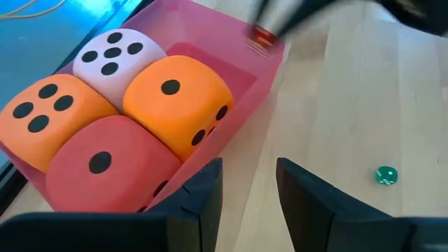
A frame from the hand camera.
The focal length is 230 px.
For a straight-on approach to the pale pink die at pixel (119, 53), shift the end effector 11 cm left and 5 cm up.
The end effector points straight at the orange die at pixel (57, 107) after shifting 15 cm left and 1 cm up.
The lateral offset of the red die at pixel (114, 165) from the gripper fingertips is 9 cm left.
